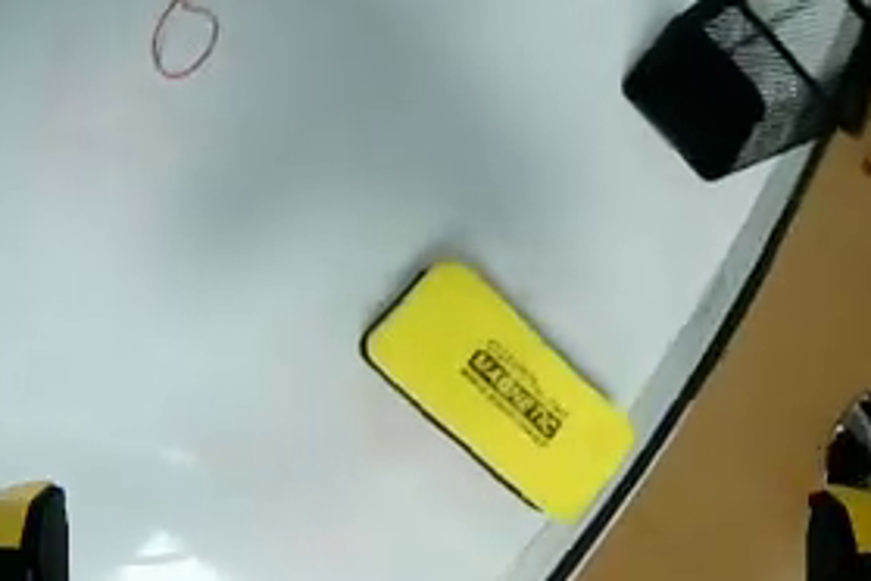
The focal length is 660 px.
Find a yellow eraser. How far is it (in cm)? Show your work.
Location: (466, 357)
Endpoints: (458, 438), (547, 347)
Apparent size = √((547 - 458)² + (438 - 347)²) = 127 px
True size ≈ 4.8 cm
Depth = focal length · true size / apparent size = 660 · 4.8 / 127 = 24.9 cm
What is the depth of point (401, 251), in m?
0.266
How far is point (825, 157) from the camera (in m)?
1.441
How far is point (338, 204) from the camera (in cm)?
26.3
